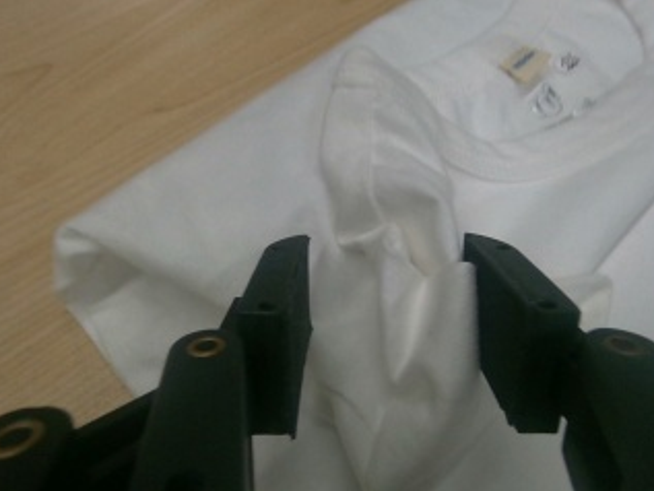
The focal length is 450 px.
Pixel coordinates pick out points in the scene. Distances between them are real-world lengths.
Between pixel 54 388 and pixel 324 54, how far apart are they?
0.465 feet

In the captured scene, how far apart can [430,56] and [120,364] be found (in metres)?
0.142

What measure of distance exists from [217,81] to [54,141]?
6.1cm

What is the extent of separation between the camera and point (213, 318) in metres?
0.101

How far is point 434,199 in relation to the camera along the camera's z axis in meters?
0.104

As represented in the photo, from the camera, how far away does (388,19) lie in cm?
17.0

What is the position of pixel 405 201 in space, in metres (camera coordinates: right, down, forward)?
(0.018, -0.010, 0.102)

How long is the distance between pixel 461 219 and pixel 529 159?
0.108 feet

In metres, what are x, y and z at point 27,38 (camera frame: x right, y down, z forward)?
(-0.121, -0.084, 0.184)

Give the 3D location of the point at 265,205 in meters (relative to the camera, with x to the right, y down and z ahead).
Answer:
(-0.014, -0.009, 0.103)

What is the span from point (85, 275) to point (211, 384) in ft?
0.244

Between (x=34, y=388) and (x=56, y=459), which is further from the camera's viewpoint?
(x=34, y=388)

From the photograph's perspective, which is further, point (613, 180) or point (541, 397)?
point (613, 180)

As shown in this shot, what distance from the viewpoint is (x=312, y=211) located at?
101 millimetres

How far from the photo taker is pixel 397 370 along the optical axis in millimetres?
89

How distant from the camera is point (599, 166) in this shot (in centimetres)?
14.0

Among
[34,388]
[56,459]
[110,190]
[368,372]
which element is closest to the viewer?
[56,459]

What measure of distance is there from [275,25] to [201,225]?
11.8 centimetres

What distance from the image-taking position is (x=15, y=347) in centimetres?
12.5

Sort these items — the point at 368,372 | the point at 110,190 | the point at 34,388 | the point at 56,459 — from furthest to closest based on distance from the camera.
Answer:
the point at 110,190 → the point at 34,388 → the point at 368,372 → the point at 56,459

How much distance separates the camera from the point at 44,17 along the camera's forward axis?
0.621 ft

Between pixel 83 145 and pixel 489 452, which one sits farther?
pixel 83 145

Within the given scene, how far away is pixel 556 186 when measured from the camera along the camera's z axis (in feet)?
0.422
